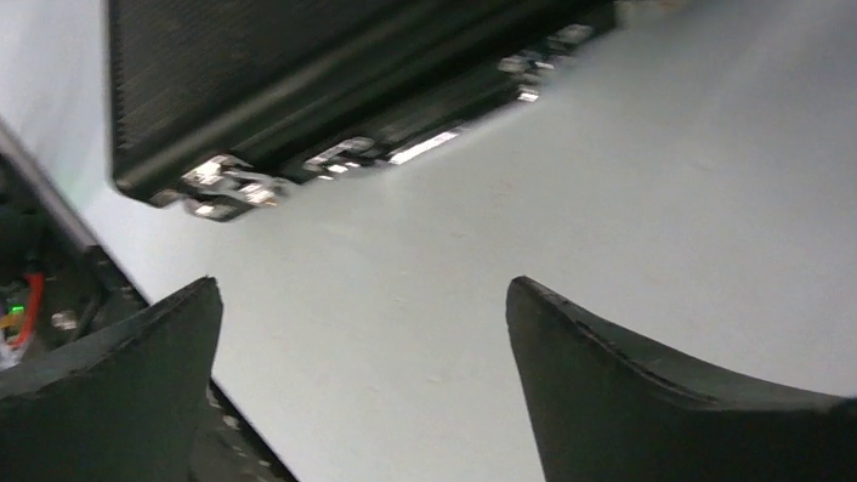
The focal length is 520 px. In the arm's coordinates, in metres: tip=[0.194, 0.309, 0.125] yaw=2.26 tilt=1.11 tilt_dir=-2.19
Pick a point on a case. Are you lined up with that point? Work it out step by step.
Case: pixel (315, 55)
Going straight down, the gripper lands at: (479, 298)
Offset right in the image ≈ -0.044 m
Offset up in the image ≈ 0.101 m
Image right, in the arm's axes = (cos(yaw), sin(yaw)) = (cos(2.26), sin(2.26)) = (-0.636, 0.772)
Image up, in the arm's axes = (-sin(yaw), cos(yaw)) = (-0.772, -0.636)
Move = offset right × image right + offset up × image up = -0.044 × (-0.636, 0.772) + 0.101 × (-0.772, -0.636) = (-0.050, -0.098) m
New position = tip + move = (0.194, 0.309) + (-0.050, -0.098) = (0.144, 0.211) m
Length of the move = √((-0.050)² + (-0.098)²) = 0.110 m
Lined up (within 0.02 m)? 0.110 ≥ 0.02, so no
